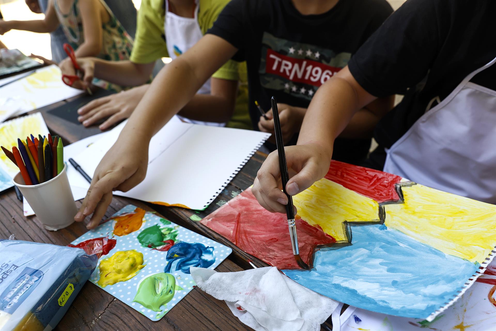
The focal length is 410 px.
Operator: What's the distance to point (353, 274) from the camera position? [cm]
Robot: The distance from the camera to point (353, 274) comes out to 39.9 centimetres.
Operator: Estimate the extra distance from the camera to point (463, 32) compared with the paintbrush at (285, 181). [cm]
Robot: Point (463, 32) is more remote from the camera than the paintbrush at (285, 181) by 8.8 centimetres.
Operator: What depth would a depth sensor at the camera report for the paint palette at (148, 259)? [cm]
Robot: Measured from the camera, the paint palette at (148, 259) is 43.9 centimetres away.
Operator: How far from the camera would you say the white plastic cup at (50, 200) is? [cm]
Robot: The distance from the camera to the white plastic cup at (50, 200) comes out to 46.9 centimetres.
